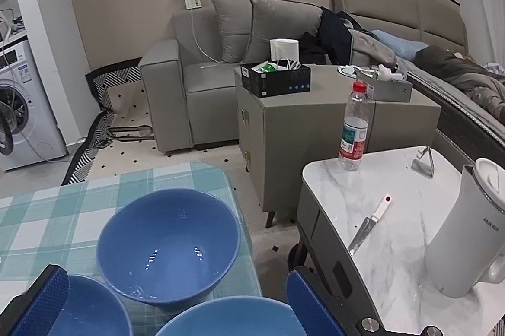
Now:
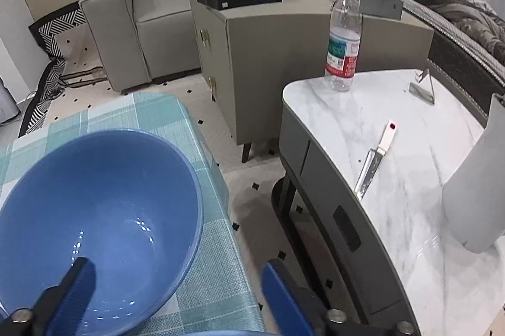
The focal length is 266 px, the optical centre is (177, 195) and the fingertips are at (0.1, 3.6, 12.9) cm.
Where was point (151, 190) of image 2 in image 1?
[204, 230]
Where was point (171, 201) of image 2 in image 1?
[217, 238]
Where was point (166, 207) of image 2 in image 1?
[214, 241]
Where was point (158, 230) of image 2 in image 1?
[207, 254]
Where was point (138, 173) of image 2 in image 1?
[196, 220]
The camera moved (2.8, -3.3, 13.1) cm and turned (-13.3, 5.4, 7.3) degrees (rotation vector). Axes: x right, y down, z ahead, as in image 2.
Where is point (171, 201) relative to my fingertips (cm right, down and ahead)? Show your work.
Match in image 1: (217, 238)
Lens distortion: too large to triangulate
Depth by eye ≈ 19.6 cm
Right of the camera = (x − centre x) × depth / focal length = (171 − 177) × 19.6 / 266 = -0.4 cm
Down from the camera = (y − centre y) × depth / focal length = (201 − 195) × 19.6 / 266 = 0.4 cm
From the fingertips = (right, down, depth) − fingertips = (-0.4, 0.4, 19.6) − (0.1, 3.6, 12.9) = (-0.5, -3.2, 6.7) cm
Is that point where the fingertips would close? no
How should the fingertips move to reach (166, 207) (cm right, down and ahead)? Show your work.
Match in image 1: (214, 241)
Lens distortion: too large to triangulate
Depth by eye ≈ 20.3 cm
Right of the camera = (x − centre x) × depth / focal length = (166 − 177) × 20.3 / 266 = -0.8 cm
Down from the camera = (y − centre y) × depth / focal length = (207 − 195) × 20.3 / 266 = 0.9 cm
From the fingertips = (right, down, depth) − fingertips = (-0.8, 0.9, 20.3) − (0.1, 3.6, 12.9) = (-0.9, -2.7, 7.4) cm
Is that point where the fingertips would close? no
